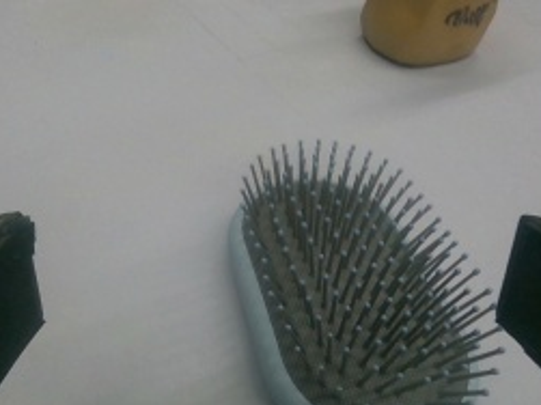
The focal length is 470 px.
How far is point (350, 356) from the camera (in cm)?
13.9
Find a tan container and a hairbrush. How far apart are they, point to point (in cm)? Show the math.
Tan container: at (425, 33), depth ~ 28.6 cm
Hairbrush: at (361, 306), depth ~ 15.2 cm
Offset across the image ~ 17.1 cm
Depth offset = 28.6 - 15.2 = 13.4 cm
Straight-line distance = sqrt(offset across the image**2 + depth offset**2) = sqrt(17.1**2 + 13.4**2) = 21.7 cm
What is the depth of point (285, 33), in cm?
32.5
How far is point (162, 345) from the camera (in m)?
0.16
